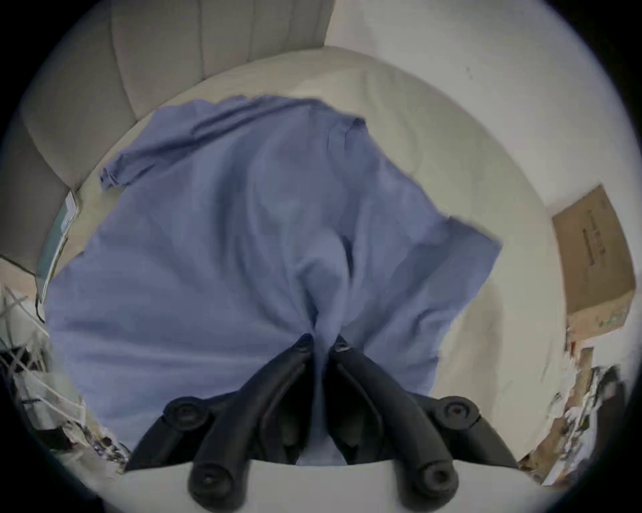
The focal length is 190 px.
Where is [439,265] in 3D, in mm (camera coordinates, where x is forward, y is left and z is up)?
(175, -124, -9)

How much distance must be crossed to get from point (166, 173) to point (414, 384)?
12.26 inches

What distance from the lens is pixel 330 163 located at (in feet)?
0.606

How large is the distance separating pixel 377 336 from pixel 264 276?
101 millimetres

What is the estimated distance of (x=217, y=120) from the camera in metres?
0.168

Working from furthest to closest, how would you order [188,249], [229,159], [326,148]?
[326,148] → [229,159] → [188,249]

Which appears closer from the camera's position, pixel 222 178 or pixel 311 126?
pixel 222 178

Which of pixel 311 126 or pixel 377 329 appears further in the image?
pixel 311 126

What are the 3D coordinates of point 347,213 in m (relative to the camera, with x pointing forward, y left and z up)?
(0.170, -0.024, 0.040)

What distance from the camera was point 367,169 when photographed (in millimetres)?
189

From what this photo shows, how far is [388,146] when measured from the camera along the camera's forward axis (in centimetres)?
21.3

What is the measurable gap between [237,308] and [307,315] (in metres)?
0.053

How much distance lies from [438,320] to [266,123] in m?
0.273

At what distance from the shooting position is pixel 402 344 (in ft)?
0.475

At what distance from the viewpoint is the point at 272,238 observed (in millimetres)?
145

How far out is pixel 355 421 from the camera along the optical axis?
0.060 metres

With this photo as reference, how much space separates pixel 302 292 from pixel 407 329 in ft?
0.324

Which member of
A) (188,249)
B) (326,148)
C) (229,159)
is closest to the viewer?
(188,249)

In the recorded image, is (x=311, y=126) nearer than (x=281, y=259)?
No

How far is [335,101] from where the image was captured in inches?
8.98

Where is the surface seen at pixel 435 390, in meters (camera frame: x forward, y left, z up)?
(0.134, -0.112, -0.131)

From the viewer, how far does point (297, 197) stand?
164mm

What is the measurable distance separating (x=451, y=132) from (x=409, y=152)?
24.3 cm
